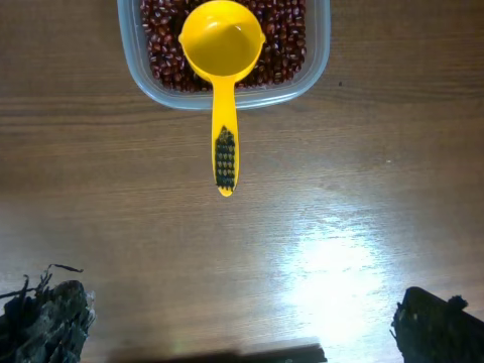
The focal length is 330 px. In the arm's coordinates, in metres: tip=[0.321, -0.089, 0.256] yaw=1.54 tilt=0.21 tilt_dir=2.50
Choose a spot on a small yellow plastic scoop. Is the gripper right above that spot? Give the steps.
Small yellow plastic scoop: pixel (221, 36)
Spot straight below the gripper: (221, 170)
Error right in the image ≈ 0.003 m
Error up in the image ≈ 0.104 m
Image right, in the arm's axes = (cos(yaw), sin(yaw)) = (cos(1.54), sin(1.54)) = (0.031, 1.000)
Image up, in the arm's axes = (-sin(yaw), cos(yaw)) = (-1.000, 0.031)
Move = error right · image right + error up · image up = 0.003 · (0.031, 1.000) + 0.104 · (-1.000, 0.031) = (-0.104, 0.006) m
Target = tip + move = (0.321, -0.089) + (-0.104, 0.006) = (0.217, -0.083) m
Distance to move = √((-0.104)² + 0.006²) = 0.104 m
Lined up (within 0.02 m)? 0.104 ≥ 0.02, so no
